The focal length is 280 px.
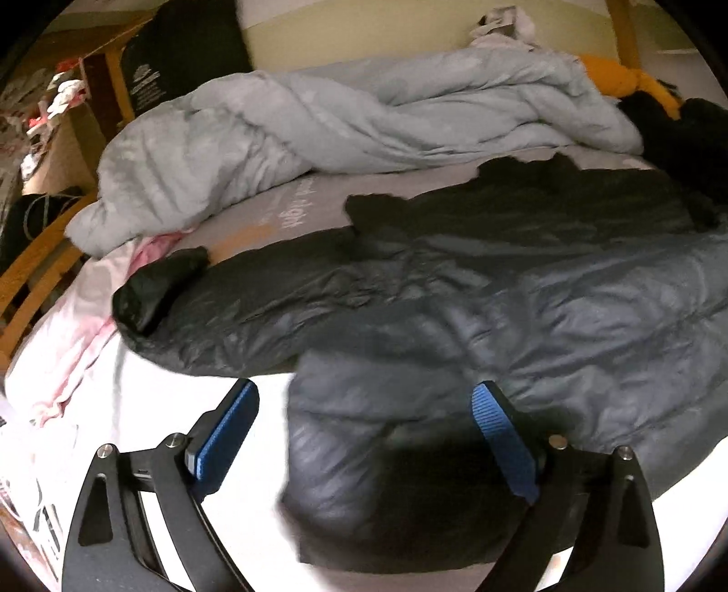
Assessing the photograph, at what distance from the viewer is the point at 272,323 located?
0.20 m

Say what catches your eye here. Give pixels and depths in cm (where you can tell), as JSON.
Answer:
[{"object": "crumpled pale blue duvet", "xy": [319, 123], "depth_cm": 40.7}, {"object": "large dark quilted puffer jacket", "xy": [523, 292]}]

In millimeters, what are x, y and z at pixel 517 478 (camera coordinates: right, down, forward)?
(47, 53, 63)

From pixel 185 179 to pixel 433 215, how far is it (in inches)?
19.56

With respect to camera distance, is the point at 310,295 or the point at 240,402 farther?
the point at 310,295

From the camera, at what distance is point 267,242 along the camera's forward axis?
1.221ft

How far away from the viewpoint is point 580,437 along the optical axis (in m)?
0.10

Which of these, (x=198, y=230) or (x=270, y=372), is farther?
(x=198, y=230)

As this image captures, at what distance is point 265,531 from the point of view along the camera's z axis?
0.374 feet

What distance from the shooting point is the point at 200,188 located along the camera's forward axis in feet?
1.48

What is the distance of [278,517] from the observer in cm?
12.0

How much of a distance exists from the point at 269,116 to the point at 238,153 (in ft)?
0.31

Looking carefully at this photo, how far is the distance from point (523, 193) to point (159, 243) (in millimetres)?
638

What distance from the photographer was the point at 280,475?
0.14 meters

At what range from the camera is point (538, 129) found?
440mm

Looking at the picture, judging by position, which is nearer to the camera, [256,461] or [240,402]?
[240,402]

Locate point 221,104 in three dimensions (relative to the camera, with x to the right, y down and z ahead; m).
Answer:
(-0.305, -0.431, 0.434)

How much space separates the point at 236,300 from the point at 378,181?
0.32 m
